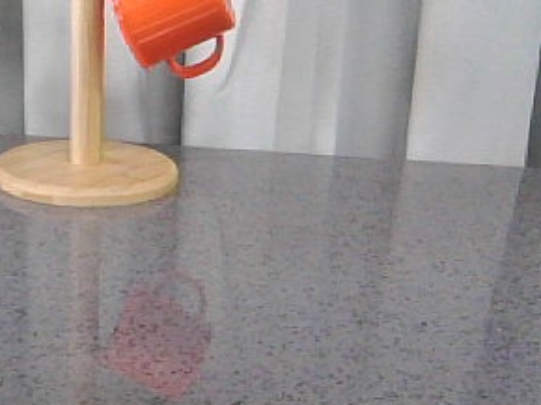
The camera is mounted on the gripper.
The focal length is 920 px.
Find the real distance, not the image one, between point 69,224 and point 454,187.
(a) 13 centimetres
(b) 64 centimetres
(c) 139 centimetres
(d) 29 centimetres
d
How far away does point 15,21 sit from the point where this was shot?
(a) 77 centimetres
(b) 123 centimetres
a
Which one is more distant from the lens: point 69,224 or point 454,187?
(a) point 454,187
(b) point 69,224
a
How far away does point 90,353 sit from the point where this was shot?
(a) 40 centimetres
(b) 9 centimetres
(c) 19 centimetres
a
